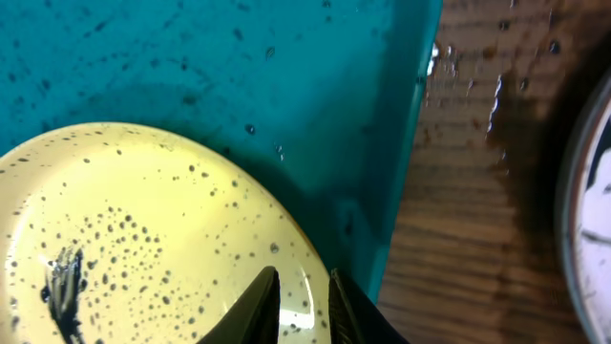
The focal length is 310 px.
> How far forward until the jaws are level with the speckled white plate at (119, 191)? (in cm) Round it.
5 cm along the approach axis.
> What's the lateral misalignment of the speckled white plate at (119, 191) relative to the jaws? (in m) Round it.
Best guess: 0.08 m left.
